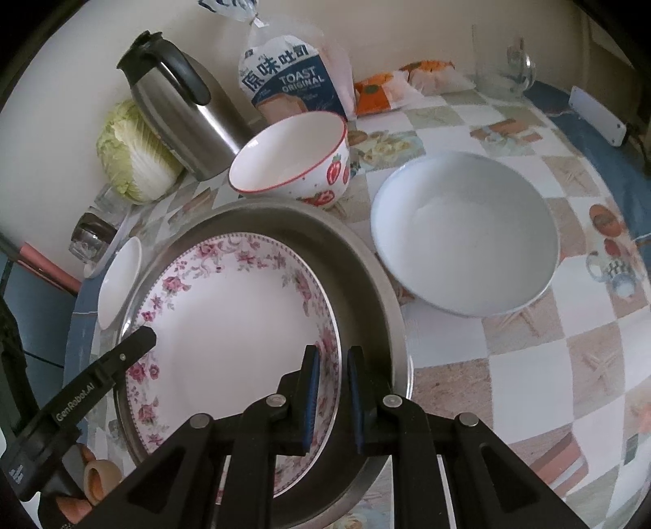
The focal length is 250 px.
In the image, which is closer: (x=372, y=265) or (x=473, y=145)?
(x=372, y=265)

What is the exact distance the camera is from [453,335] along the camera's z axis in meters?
0.148

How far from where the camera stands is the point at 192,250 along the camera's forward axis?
175mm

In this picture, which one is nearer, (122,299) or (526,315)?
(526,315)

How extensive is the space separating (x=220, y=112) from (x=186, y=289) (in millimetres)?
281

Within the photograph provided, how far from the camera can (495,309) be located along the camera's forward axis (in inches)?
3.94

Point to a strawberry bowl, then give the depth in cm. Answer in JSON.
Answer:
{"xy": [293, 163], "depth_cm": 24.7}

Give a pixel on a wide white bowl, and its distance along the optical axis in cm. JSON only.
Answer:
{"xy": [464, 232], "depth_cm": 14.6}

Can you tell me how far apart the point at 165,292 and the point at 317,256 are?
0.136m

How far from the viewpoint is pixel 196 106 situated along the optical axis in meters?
0.245

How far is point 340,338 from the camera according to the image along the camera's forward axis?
0.123 m

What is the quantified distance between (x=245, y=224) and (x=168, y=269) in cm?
7.7

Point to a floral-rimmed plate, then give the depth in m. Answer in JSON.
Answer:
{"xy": [228, 309], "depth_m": 0.176}

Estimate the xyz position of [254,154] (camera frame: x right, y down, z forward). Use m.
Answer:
(-0.077, -0.134, 0.220)

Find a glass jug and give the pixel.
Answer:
(501, 61)

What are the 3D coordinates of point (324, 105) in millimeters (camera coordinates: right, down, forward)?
(-8, -233, 260)

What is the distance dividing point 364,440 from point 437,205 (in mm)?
150

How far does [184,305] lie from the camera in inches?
7.19

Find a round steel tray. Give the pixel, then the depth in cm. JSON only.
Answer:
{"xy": [366, 261], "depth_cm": 12.9}

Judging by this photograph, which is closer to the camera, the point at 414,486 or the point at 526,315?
the point at 414,486

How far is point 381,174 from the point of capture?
0.731 feet

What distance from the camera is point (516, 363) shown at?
0.407 ft
